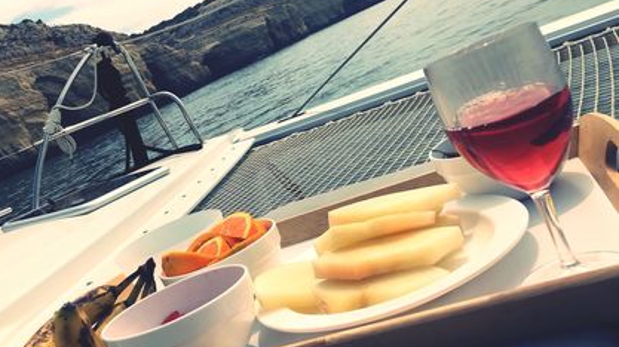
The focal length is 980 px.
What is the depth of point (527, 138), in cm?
67.3
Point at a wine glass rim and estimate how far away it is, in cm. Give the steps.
Location: (481, 43)
Endpoints: (423, 68), (535, 22)
Size in pixels = sqrt((535 - 423)^2 + (68 - 22)^2) = 121 px
Actual size: about 8.2 cm
Distance = focal length * actual size / size in pixels = 980 * 8.2 / 121 = 66.4 cm
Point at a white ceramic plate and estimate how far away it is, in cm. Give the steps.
Location: (463, 266)
Endpoints: (270, 328), (526, 218)
Size in pixels = sqrt((526 - 270)^2 + (328 - 218)^2) = 279 px
Actual size: about 20.5 cm
Distance = focal length * actual size / size in pixels = 980 * 20.5 / 279 = 72.0 cm
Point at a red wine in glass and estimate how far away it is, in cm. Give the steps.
Location: (517, 134)
Endpoints: (452, 141), (570, 126)
Size in pixels = sqrt((570 - 452)^2 + (141 - 126)^2) = 119 px
Actual size: about 8.2 cm
Distance = focal length * actual size / size in pixels = 980 * 8.2 / 119 = 67.5 cm
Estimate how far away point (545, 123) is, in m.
0.669
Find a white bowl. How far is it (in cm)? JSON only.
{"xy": [193, 329], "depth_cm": 70.3}
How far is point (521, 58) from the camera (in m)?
0.665
